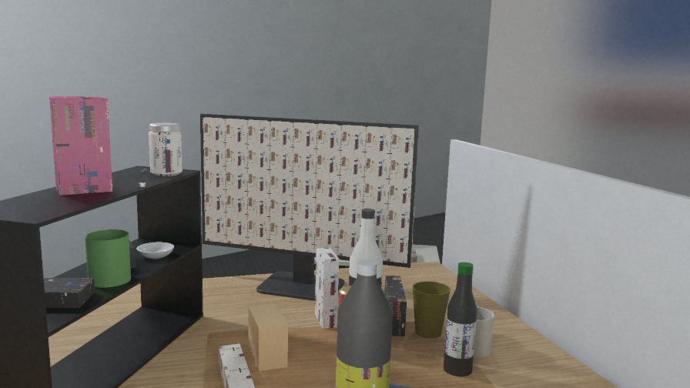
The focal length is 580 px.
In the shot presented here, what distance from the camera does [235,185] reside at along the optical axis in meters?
1.64

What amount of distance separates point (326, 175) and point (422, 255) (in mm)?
1068

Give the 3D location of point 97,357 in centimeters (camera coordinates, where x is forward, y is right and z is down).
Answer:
(120.5, -51.4, 34.0)

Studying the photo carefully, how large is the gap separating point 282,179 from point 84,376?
0.70 metres

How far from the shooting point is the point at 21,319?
90.9 centimetres

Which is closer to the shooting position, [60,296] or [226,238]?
[60,296]

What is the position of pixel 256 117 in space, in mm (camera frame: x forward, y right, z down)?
(1585, -241, -209)

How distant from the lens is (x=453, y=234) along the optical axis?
6.091 feet

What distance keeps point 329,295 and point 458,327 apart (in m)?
0.34

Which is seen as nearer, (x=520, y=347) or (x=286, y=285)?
(x=520, y=347)

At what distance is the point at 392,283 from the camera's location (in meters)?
1.46

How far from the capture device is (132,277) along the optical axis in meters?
1.16

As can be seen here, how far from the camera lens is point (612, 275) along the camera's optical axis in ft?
3.94

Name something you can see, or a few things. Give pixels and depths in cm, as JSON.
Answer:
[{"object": "block", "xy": [268, 336], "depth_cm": 117.5}, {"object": "box", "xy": [68, 292], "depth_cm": 100.4}, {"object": "monitor", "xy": [306, 190], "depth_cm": 158.8}, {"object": "bottle", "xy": [460, 325], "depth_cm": 116.5}]

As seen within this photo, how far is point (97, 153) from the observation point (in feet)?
3.54

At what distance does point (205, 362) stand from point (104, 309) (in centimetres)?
40.2

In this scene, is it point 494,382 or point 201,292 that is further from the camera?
point 201,292

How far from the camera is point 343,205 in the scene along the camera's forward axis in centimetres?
156.9
